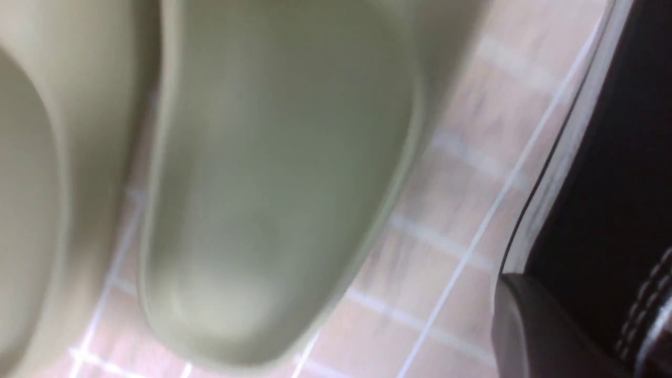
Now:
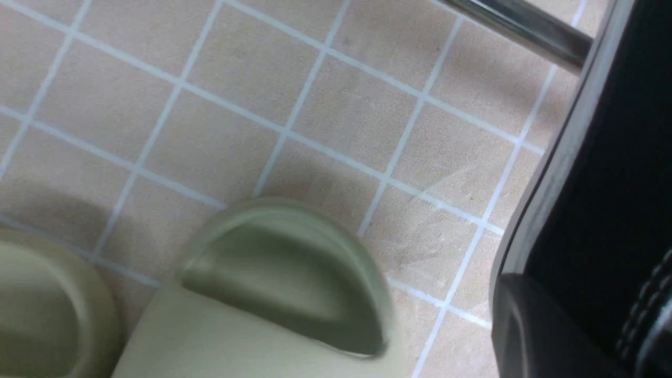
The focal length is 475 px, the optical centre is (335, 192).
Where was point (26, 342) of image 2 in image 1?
out of view
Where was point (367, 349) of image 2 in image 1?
out of view
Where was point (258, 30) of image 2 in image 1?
out of view
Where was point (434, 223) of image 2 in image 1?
out of view
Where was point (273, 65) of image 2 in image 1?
out of view
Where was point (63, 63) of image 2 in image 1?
out of view
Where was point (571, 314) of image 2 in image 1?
on the gripper
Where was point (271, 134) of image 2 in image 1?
out of view
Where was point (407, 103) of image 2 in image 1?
out of view
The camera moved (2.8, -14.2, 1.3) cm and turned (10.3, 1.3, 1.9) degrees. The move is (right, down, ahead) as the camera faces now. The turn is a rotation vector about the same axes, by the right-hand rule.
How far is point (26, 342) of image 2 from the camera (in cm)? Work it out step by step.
Same point in image 1: out of view, so can't triangulate
Estimated depth ≈ 17.6 cm
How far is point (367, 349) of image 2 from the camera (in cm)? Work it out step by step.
Same point in image 1: out of view, so can't triangulate
Estimated depth ≈ 17.4 cm
